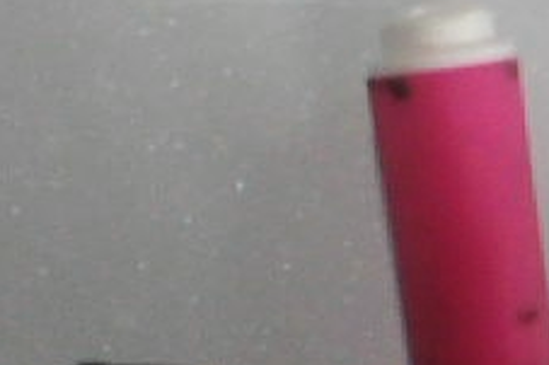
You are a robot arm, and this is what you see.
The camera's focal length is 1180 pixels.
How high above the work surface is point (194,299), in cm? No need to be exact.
0 centimeters.
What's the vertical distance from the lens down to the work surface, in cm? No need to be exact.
13 centimeters.
